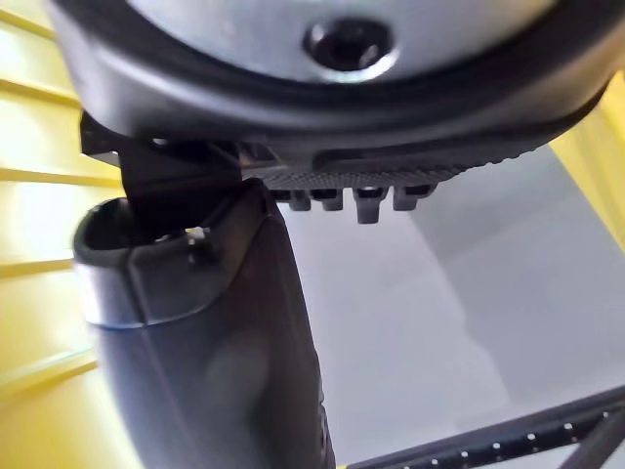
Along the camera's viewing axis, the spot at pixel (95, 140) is 6.2 cm out.
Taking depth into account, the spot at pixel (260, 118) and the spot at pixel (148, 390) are 5.7 cm apart.
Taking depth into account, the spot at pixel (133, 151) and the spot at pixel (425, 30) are 5.8 cm apart.
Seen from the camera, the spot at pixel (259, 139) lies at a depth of 5.6 cm.
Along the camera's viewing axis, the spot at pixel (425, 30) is 4.3 cm out.
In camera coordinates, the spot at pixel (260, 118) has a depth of 5.1 cm.
